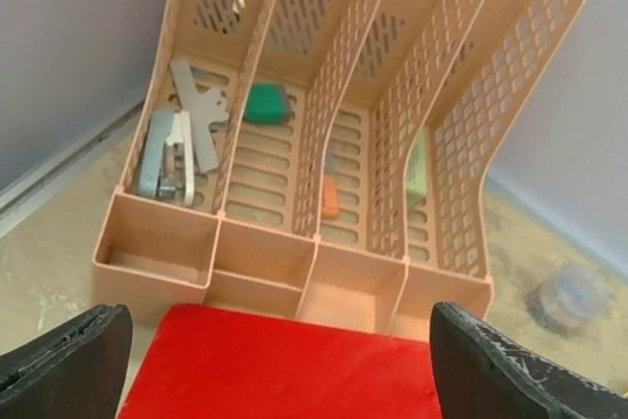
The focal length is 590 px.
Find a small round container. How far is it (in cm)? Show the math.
Position in the image: (570, 299)
Edge pixels: (539, 323), (601, 276)
Apparent size = √((601 - 539)² + (323 - 276)²) = 78 px
True size ≈ 7.9 cm
Distance from the camera = focal length × true size / apparent size = 590 × 7.9 / 78 = 59.8 cm
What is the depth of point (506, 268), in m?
0.646
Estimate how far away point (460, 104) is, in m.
0.650
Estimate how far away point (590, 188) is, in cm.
68.2
